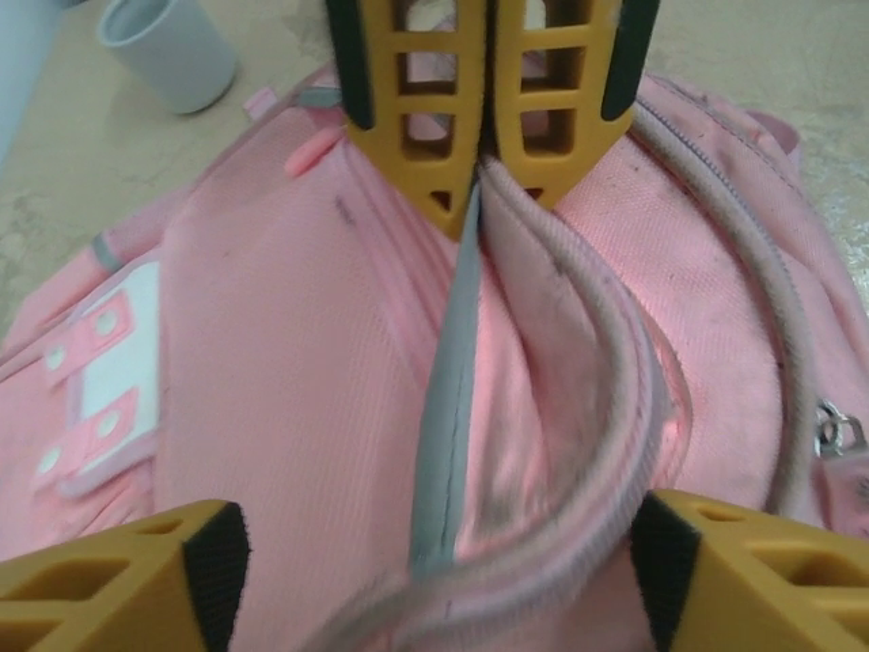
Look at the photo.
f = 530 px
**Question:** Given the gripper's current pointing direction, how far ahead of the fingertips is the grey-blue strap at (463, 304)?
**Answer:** Around 0.9 inches forward.

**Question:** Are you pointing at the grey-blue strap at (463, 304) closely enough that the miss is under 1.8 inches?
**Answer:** yes

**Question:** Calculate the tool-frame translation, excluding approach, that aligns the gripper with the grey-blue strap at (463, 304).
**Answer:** The gripper should go 0.2 inches right and 1.3 inches up.

